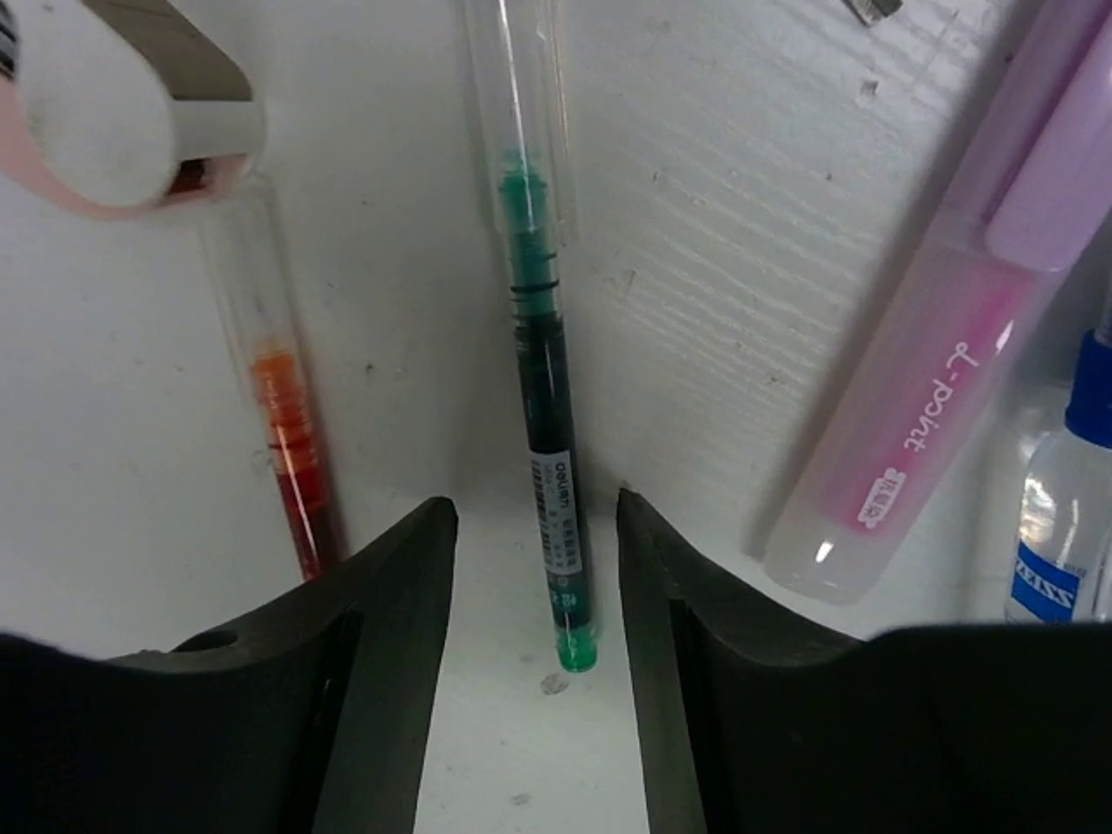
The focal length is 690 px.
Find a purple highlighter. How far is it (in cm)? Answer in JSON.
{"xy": [947, 384], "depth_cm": 12.1}
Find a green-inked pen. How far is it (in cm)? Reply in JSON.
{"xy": [548, 436], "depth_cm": 14.0}
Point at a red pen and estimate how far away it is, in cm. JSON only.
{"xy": [287, 436], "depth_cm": 14.6}
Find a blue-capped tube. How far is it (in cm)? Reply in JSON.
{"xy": [1064, 511], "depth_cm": 12.0}
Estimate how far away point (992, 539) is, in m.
0.145
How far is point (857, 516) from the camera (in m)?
0.135
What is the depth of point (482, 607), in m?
0.168
